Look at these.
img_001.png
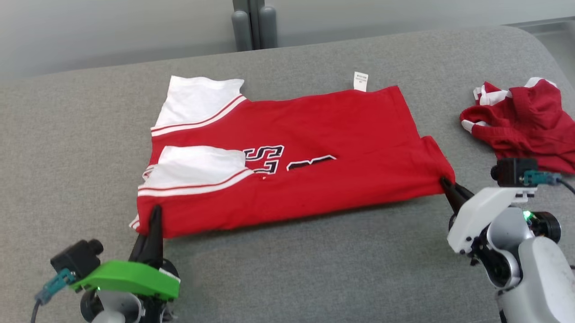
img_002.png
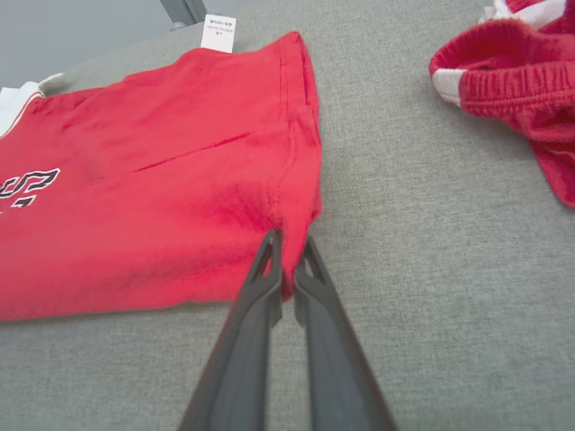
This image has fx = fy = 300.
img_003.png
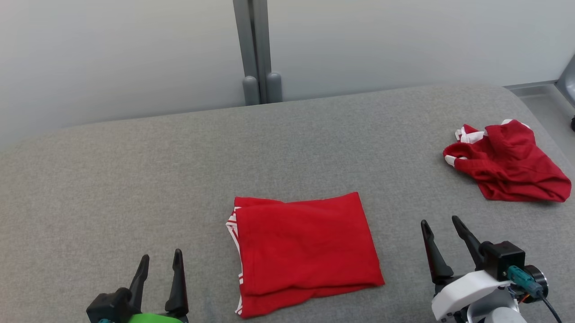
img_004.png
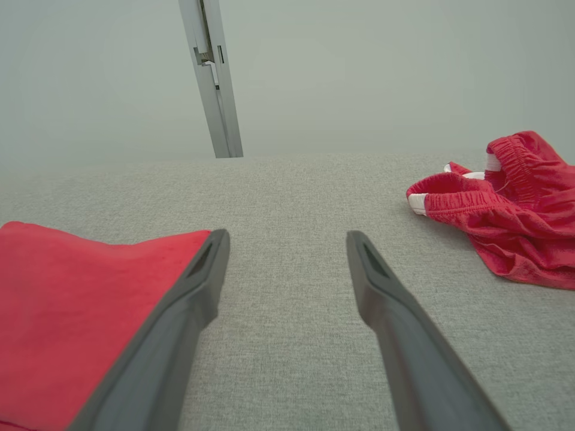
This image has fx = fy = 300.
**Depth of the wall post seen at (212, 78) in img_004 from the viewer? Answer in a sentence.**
The distance between the lens and the wall post seen at (212, 78) in img_004 is 26.7 inches.

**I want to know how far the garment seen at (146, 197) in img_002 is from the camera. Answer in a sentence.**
Measured from the camera, the garment seen at (146, 197) in img_002 is 7.0 inches away.

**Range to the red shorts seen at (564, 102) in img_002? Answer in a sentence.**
From the lens, the red shorts seen at (564, 102) in img_002 is about 5.0 inches away.

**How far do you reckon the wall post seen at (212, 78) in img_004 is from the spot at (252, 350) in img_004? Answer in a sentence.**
A straight line from the wall post seen at (212, 78) in img_004 to the spot at (252, 350) in img_004 would be 25.7 inches long.

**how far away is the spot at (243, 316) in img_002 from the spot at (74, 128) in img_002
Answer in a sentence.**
The vector from the spot at (74, 128) in img_002 to the spot at (243, 316) in img_002 has a length of 10.8 inches.

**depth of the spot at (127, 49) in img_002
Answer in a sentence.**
The spot at (127, 49) in img_002 sits 13.0 inches from the camera.

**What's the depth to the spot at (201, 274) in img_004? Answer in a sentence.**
The camera is separated from the spot at (201, 274) in img_004 by 3.3 inches.

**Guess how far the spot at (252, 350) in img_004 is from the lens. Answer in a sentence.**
The scene depth at the spot at (252, 350) in img_004 is 7.5 inches.

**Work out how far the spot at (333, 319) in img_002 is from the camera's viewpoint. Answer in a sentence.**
The camera is separated from the spot at (333, 319) in img_002 by 2.7 inches.

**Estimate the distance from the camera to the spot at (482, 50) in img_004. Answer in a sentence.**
The range from the camera to the spot at (482, 50) in img_004 is 24.6 inches.

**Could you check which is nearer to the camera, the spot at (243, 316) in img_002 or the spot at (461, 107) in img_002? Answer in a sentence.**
Of the spot at (461, 107) in img_002 and the spot at (243, 316) in img_002, the one nearer the lens is the spot at (243, 316) in img_002.

